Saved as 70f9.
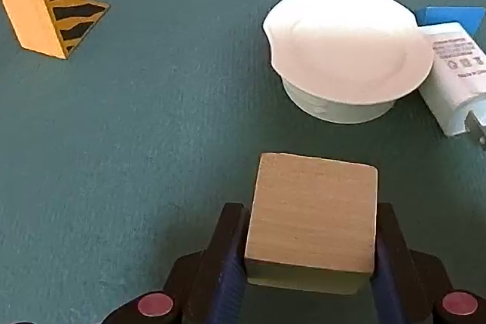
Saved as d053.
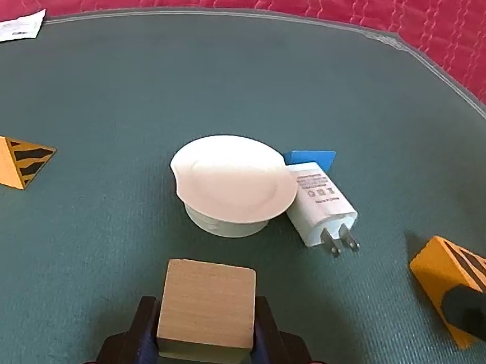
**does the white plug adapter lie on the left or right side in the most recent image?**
Right

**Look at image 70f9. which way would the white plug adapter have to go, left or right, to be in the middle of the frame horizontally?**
Left

